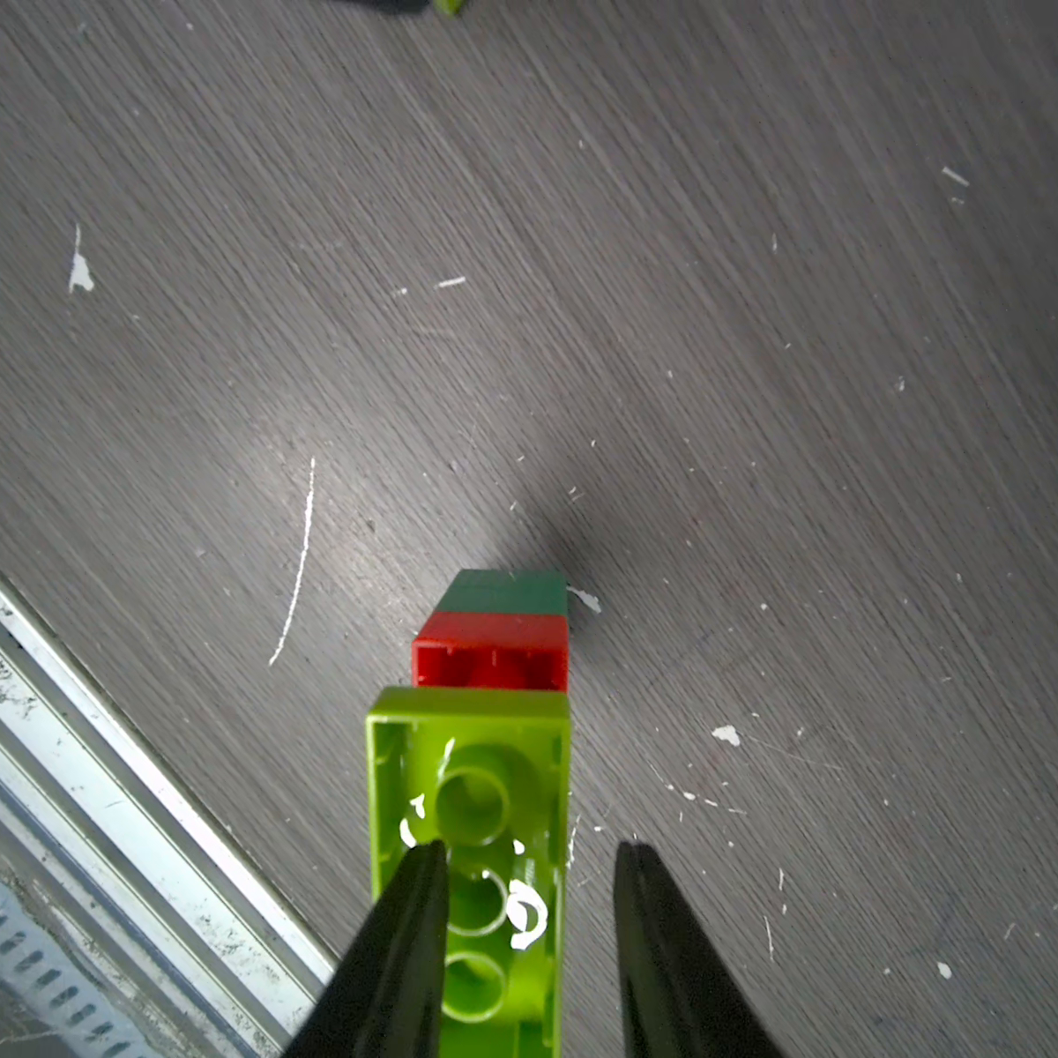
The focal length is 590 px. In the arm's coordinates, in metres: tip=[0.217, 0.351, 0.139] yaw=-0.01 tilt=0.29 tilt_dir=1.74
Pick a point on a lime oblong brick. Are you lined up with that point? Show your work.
Lime oblong brick: at (471, 823)
Where the gripper would land: (547, 872)
Offset right in the image ~ -0.012 m
Offset up in the image ~ 0.010 m
Image right, in the arm's axes = (cos(yaw), sin(yaw)) = (cos(-0.01), sin(-0.01)) = (1.000, -0.010)
Image up, in the arm's axes = (-sin(yaw), cos(yaw)) = (0.010, 1.000)
Move = offset right * image right + offset up * image up = -0.012 * (1.000, -0.010) + 0.010 * (0.010, 1.000) = (-0.012, 0.010) m
Target = tip + move = (0.217, 0.351) + (-0.012, 0.010) = (0.205, 0.361) m
Distance to move = sqrt((-0.012)**2 + 0.010**2) = 0.016 m
Lined up (within 0.02 m)? 0.016 < 0.02, so yes
